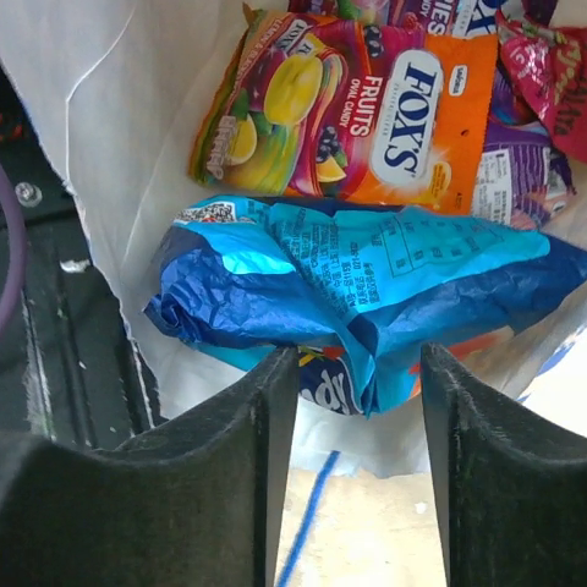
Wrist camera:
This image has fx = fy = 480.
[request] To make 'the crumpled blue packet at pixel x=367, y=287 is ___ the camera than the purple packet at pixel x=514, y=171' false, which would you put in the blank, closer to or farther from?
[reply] farther from
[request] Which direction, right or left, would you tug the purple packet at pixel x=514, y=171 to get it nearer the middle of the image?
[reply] left
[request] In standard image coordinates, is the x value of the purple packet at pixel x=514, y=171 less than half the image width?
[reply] no
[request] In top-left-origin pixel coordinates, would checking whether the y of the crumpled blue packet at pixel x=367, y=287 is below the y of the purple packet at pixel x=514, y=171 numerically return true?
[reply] no
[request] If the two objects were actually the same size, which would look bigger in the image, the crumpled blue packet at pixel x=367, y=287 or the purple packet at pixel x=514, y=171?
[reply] the crumpled blue packet
